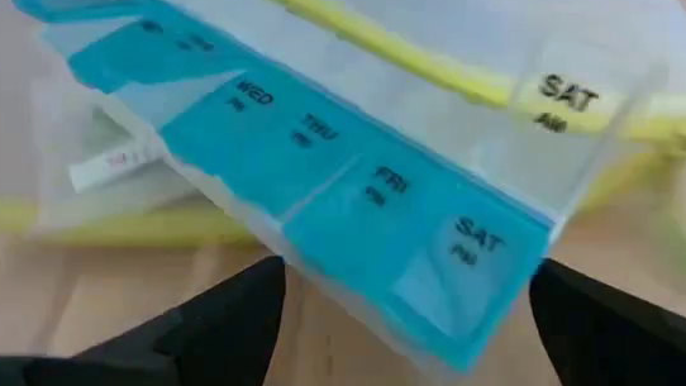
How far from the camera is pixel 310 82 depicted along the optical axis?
12.0 centimetres

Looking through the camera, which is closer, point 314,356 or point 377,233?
point 377,233

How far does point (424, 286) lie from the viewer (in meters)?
0.083

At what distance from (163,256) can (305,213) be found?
8.5 centimetres

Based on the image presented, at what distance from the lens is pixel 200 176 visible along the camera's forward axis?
0.104 m

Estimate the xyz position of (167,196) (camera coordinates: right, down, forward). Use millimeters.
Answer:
(-67, 2, 163)

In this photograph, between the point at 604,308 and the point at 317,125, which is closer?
the point at 604,308

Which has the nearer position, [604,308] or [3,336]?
[604,308]

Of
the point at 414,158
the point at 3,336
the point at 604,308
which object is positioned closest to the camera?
the point at 604,308

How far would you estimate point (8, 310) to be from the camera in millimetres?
153

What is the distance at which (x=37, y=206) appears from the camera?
17.0 centimetres

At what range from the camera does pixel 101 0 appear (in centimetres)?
14.7

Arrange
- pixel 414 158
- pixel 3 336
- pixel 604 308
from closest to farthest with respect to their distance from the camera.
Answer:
pixel 604 308
pixel 414 158
pixel 3 336

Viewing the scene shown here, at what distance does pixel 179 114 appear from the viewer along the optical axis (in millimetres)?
115

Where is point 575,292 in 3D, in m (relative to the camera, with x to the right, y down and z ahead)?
(0.048, 0.021, 0.082)

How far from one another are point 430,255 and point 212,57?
3.54 inches

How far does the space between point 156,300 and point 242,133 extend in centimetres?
7.5

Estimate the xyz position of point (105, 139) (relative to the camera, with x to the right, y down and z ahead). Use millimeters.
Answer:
(-101, -23, 182)

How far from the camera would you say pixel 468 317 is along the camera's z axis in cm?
7.9

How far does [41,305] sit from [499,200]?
16.0cm

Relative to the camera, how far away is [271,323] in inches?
3.72

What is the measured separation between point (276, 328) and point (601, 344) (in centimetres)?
6.9
